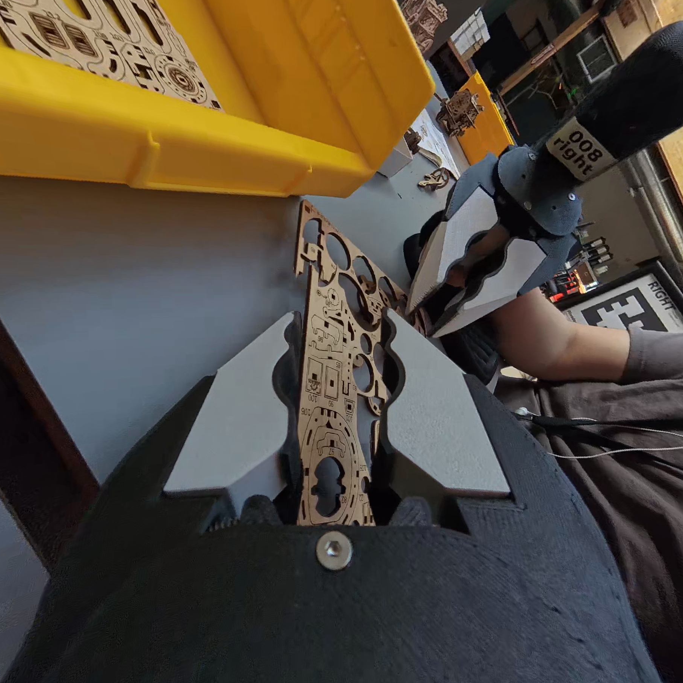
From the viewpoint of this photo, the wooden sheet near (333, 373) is 156 millimeters away.
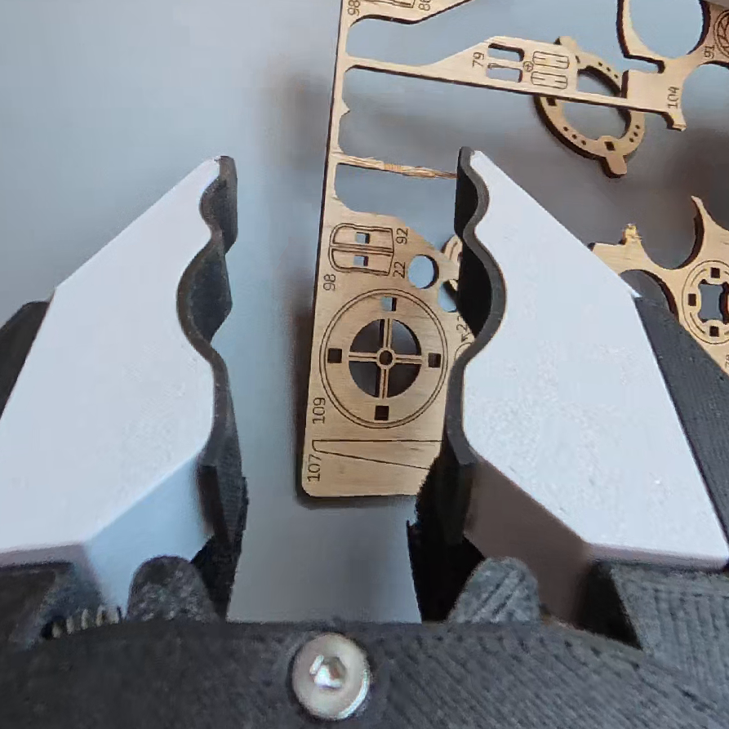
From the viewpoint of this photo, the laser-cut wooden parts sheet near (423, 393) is 153 millimeters away.
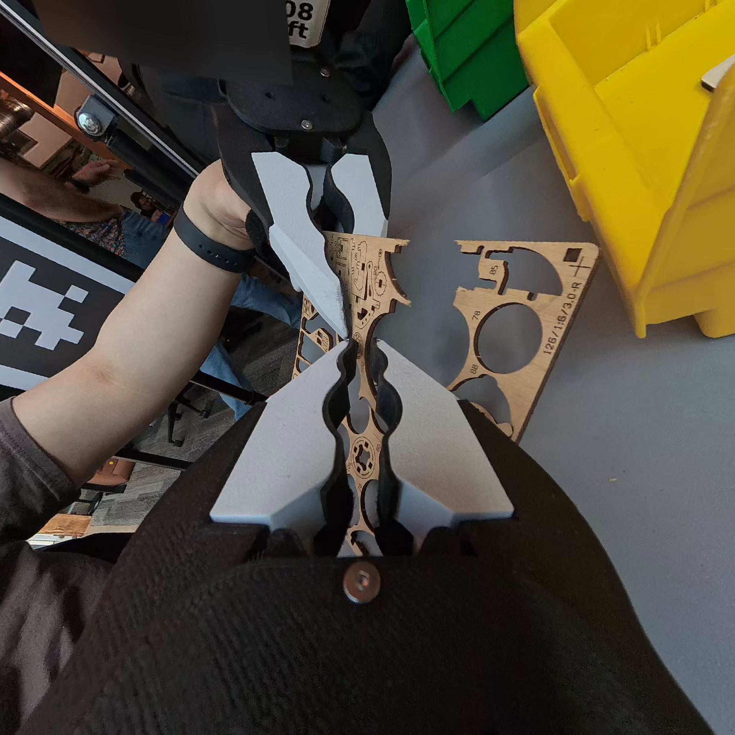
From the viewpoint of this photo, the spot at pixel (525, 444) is 136 millimeters away.
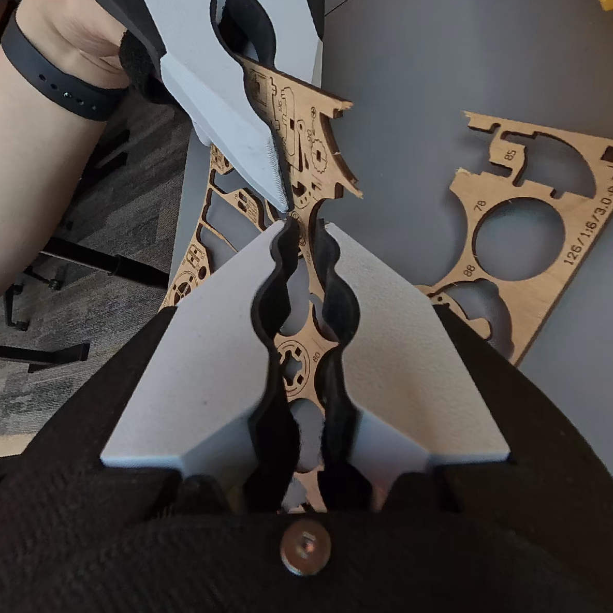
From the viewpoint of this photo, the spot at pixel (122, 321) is 1770 millimeters away.
